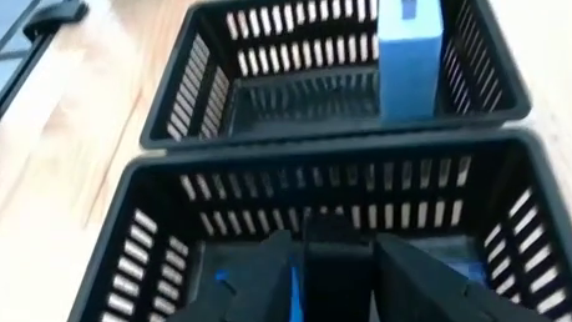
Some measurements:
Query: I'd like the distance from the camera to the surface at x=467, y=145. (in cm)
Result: 14.0 centimeters
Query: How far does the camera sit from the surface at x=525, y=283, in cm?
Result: 13.1 centimeters
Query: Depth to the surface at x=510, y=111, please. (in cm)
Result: 14.3 centimeters
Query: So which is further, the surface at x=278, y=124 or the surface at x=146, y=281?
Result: the surface at x=278, y=124
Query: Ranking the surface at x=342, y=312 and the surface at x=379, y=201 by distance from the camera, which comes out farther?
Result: the surface at x=379, y=201
